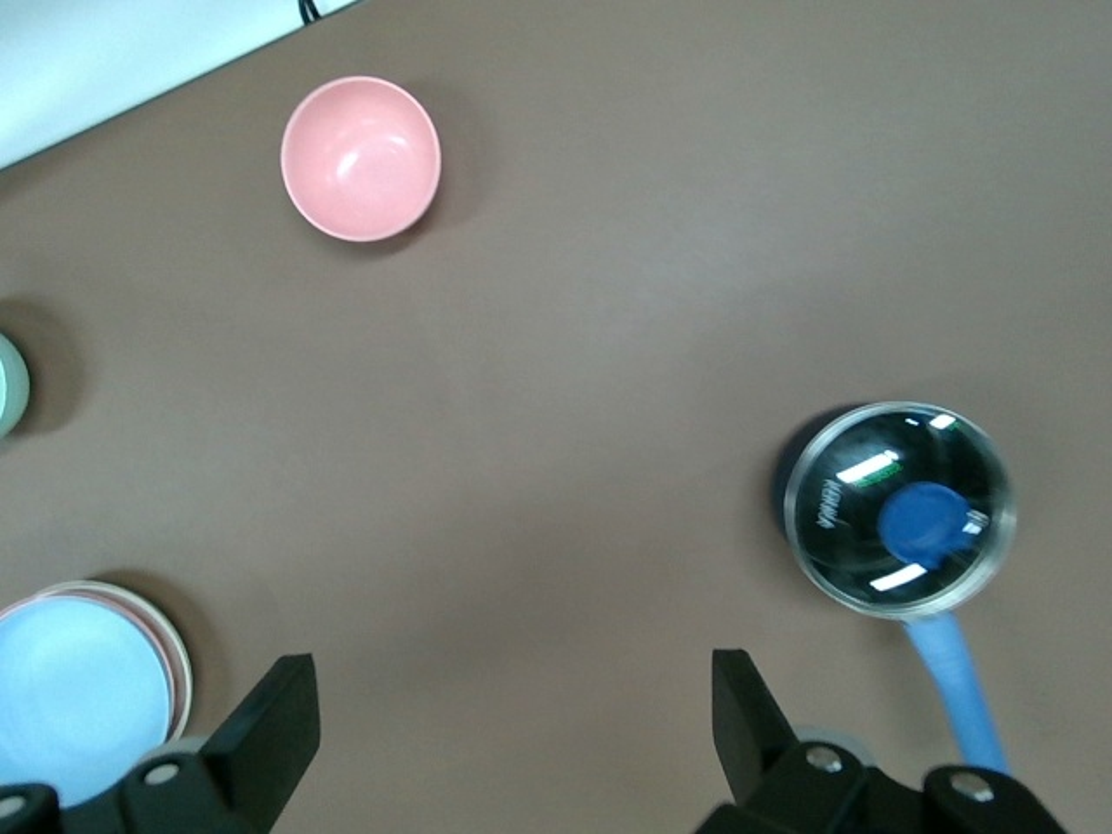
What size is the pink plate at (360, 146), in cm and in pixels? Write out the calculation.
Physical span ~ 13.8 cm
Edges: (361, 77), (361, 240)
Apparent span = 240 - 77 = 163 px
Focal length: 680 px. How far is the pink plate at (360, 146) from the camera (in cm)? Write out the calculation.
Distance from the camera = focal length * physical span / apparent span = 680 * 13.8 / 163 = 57.6 cm
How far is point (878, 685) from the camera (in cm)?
61.4
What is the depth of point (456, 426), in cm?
62.5
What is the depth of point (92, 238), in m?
0.635
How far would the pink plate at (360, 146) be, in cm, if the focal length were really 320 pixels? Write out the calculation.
Distance from the camera = focal length * physical span / apparent span = 320 * 13.8 / 163 = 27.1 cm
